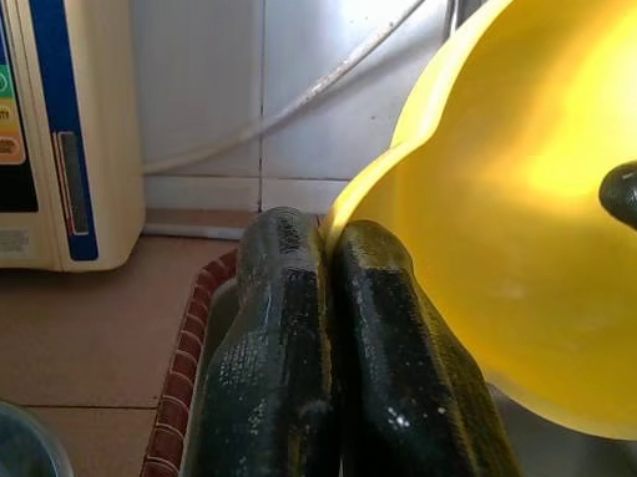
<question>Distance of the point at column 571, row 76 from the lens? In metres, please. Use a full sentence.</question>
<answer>Relative to the camera, the point at column 571, row 76 sits at a depth of 0.149m.</answer>
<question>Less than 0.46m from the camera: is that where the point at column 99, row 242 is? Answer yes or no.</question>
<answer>Yes.</answer>
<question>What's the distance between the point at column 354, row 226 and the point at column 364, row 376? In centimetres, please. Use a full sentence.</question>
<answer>The actual distance between the point at column 354, row 226 and the point at column 364, row 376 is close to 3.9cm.</answer>
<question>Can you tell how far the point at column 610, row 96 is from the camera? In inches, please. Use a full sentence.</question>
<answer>The estimated depth of the point at column 610, row 96 from the camera is 6.0in.</answer>
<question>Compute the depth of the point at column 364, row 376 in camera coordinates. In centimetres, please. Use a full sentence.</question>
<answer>From the lens, the point at column 364, row 376 is about 6.2cm away.</answer>
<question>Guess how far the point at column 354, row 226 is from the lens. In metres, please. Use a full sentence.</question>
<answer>From the lens, the point at column 354, row 226 is about 0.096m away.</answer>
